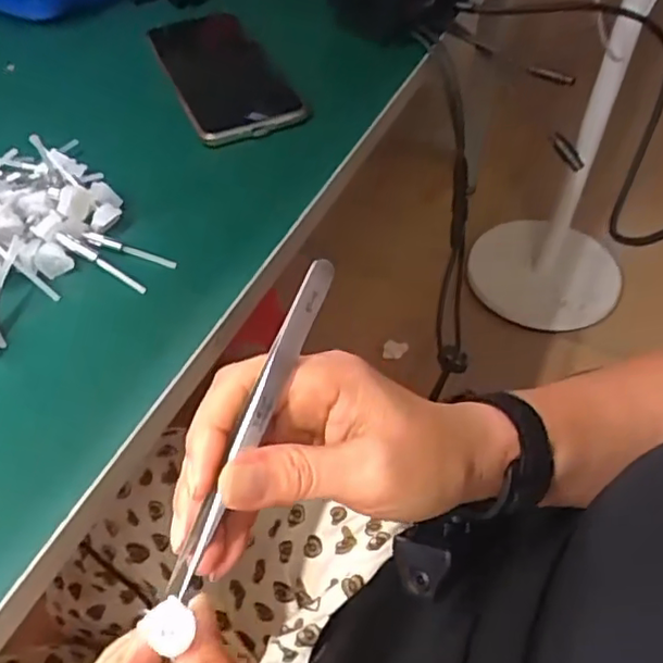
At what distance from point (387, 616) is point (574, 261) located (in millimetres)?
1086

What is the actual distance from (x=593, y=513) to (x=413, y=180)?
1060 mm

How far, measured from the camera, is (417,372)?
1208 millimetres

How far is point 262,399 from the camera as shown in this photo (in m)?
0.24

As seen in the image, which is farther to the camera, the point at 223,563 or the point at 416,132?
the point at 416,132

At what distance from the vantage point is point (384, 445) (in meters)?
0.25

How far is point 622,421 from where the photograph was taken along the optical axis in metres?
0.35

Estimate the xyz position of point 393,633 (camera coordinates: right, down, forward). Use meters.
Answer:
(0.035, 0.168, 0.375)

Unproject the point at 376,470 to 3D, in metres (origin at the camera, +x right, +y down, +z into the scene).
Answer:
(0.016, 0.050, 0.244)

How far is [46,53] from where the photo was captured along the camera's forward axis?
51.0cm

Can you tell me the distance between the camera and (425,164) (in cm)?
130.6

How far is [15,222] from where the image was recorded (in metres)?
0.36

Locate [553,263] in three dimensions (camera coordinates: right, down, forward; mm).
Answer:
(440, -135, 1334)

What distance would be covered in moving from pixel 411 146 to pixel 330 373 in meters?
1.06

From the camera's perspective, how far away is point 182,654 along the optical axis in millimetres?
242

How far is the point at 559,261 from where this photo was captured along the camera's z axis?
1.33 metres

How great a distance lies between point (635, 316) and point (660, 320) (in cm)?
5.4

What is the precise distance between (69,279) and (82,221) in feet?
0.12

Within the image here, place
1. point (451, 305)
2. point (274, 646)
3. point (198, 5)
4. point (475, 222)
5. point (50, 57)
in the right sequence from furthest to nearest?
point (475, 222)
point (451, 305)
point (198, 5)
point (50, 57)
point (274, 646)

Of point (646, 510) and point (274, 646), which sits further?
point (274, 646)

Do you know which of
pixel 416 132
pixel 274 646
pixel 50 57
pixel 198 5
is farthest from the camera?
pixel 416 132

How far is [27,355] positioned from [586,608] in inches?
11.66

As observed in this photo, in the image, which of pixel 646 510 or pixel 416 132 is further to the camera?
pixel 416 132
